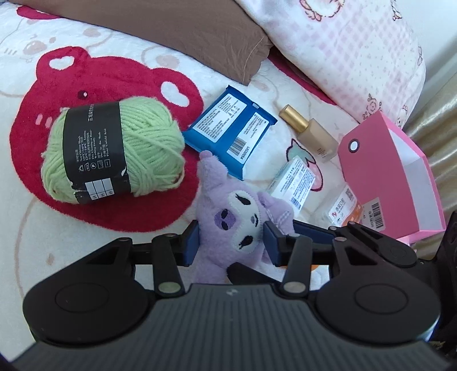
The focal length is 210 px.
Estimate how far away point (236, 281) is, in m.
0.129
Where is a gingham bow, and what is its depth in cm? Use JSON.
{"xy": [284, 217], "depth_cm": 17.6}
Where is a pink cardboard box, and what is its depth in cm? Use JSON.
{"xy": [380, 177], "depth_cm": 26.1}
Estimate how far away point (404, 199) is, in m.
0.215
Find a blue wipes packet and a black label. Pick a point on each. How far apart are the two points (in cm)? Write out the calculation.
Blue wipes packet: at (231, 128), depth ≈ 24.0 cm
Black label: at (114, 151), depth ≈ 12.2 cm
Gap across the image ≈ 8.5 cm
Depth gap = 24.0 − 12.2 = 11.8 cm
Distance = √(gap across the image² + depth gap²) = √(8.5² + 11.8²) = 14.5 cm
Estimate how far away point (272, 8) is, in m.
0.247
